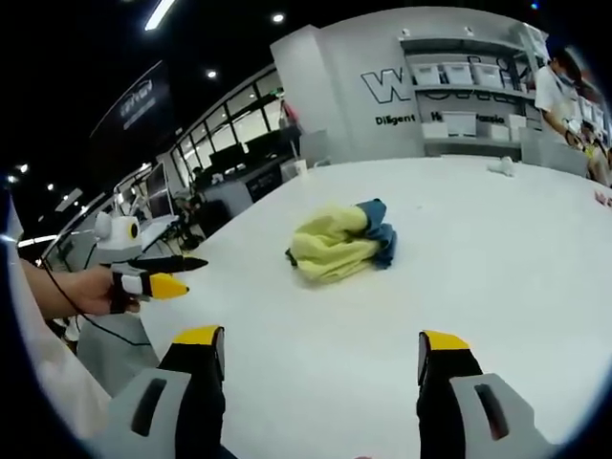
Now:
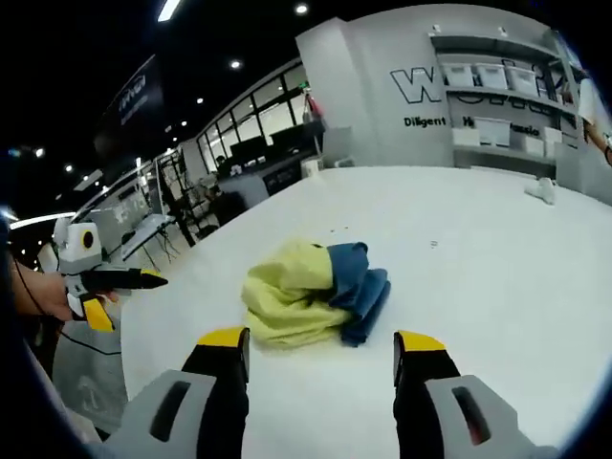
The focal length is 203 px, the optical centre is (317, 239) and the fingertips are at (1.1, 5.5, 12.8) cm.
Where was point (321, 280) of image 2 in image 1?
[360, 220]
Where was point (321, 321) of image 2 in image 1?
[361, 251]
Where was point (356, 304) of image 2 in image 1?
[382, 235]
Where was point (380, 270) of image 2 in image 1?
[388, 224]
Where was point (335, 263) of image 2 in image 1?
[365, 209]
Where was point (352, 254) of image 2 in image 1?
[375, 204]
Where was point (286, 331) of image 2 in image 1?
[336, 263]
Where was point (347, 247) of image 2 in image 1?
[369, 202]
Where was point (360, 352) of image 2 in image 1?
[389, 271]
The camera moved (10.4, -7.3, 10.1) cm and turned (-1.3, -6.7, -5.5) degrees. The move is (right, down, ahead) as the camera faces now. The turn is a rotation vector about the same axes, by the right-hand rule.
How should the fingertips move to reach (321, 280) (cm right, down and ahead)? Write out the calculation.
Same point in image 1: (360, 220)
Lens distortion: small
With the camera's turn undone = (360, 220) rotated by (1.3, 6.7, 5.5) degrees = (388, 220)
Shift in x = 388 - 321 = 67 px
Pixels from centre = 388 - 317 = 71 px
Depth = (focal length * move right - pixels from centre * move ahead) / shift = (203 * 10.4 - 71 * 10.1) / 67 = (2111.2 - 717.1) / 67 = 1394.1 / 67 = 20.8 cm
Right of the camera = (x - centre x) * depth / focal length = (321 - 317) * 20.8 / 203 = 0.4 cm
Down from the camera = (y - centre y) * depth / focal length = (280 - 239) * 20.8 / 203 = 4.2 cm
From the fingertips = (right, down, depth) - fingertips = (0.4, 4.2, 20.8) - (1.1, 5.5, 12.8) = (-0.7, -1.3, 8.0) cm
Between the fingers? no
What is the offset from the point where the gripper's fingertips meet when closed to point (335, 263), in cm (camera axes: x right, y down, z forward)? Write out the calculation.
Same point in image 1: (365, 209)
Lens distortion: small
With the camera's turn undone = (365, 209) rotated by (1.3, 6.7, 5.5) degrees = (394, 209)
Shift in x = 394 - 335 = 59 px
Pixels from centre = 394 - 317 = 77 px
Depth = (focal length * move right - pixels from centre * move ahead) / shift = (203 * 10.4 - 77 * 10.1) / 59 = (2111.2 - 777.7) / 59 = 1333.5 / 59 = 22.6 cm
Right of the camera = (x - centre x) * depth / focal length = (335 - 317) * 22.6 / 203 = 2.0 cm
Down from the camera = (y - centre y) * depth / focal length = (263 - 239) * 22.6 / 203 = 2.7 cm
From the fingertips = (right, down, depth) - fingertips = (2.0, 2.7, 22.6) - (1.1, 5.5, 12.8) = (0.9, -2.8, 9.8) cm
Between the fingers? no
